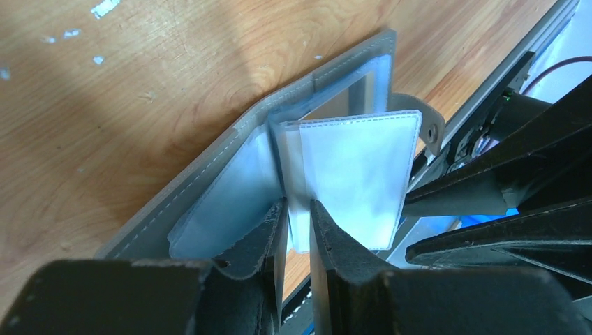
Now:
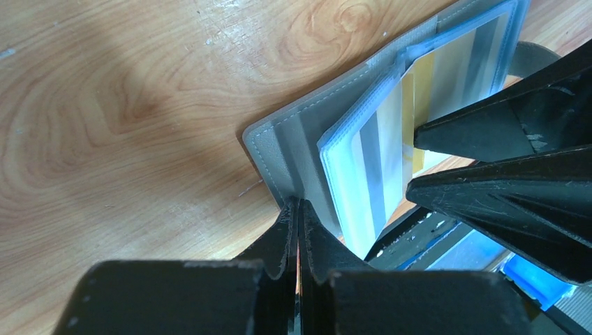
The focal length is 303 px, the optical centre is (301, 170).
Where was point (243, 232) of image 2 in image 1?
hidden
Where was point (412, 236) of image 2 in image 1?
hidden
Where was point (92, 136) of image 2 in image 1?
out of view
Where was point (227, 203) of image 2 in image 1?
hidden
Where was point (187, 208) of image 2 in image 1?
hidden
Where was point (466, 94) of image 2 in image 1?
hidden
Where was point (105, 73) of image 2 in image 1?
out of view
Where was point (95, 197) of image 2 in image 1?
out of view
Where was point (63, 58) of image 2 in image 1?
out of view
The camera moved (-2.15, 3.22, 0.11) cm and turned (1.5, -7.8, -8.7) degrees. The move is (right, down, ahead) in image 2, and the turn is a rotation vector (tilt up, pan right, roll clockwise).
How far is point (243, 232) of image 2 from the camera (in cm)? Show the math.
Same point in image 1: hidden, so can't triangulate
Estimated depth ≈ 14.8 cm
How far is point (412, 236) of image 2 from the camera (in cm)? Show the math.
Same point in image 1: hidden, so can't triangulate
Estimated depth ≈ 28.3 cm
